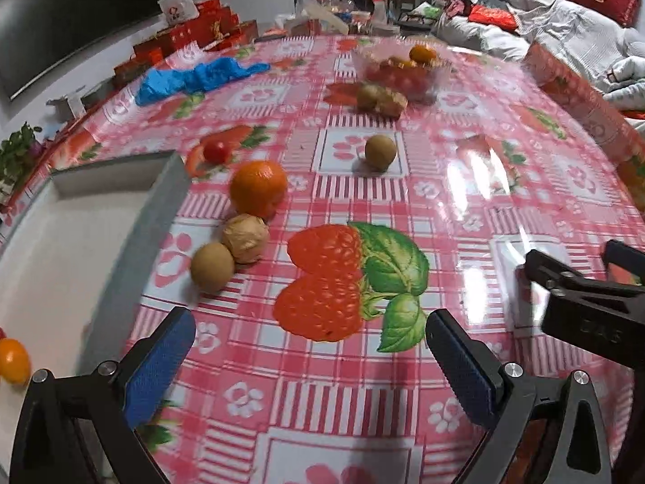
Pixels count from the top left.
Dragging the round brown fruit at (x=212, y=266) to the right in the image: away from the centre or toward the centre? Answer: Toward the centre
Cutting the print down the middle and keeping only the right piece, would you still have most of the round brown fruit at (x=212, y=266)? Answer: No
